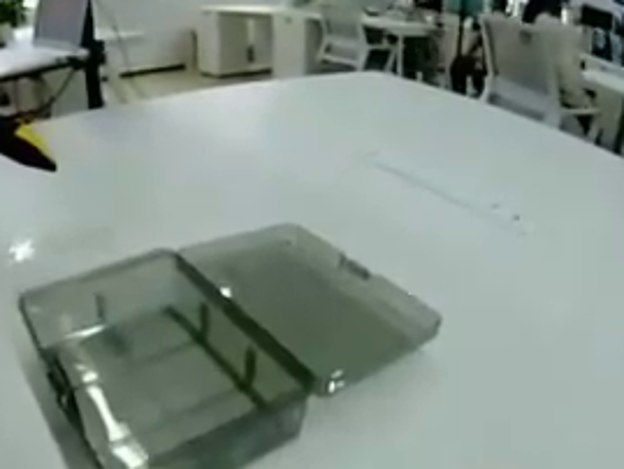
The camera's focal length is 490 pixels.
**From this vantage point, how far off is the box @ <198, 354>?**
310 millimetres

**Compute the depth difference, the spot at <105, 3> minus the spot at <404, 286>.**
3844 millimetres

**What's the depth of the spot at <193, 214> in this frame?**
488 millimetres

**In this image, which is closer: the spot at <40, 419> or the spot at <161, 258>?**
The spot at <40, 419>

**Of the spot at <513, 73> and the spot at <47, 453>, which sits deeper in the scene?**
The spot at <513, 73>

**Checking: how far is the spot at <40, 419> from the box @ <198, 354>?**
111 millimetres

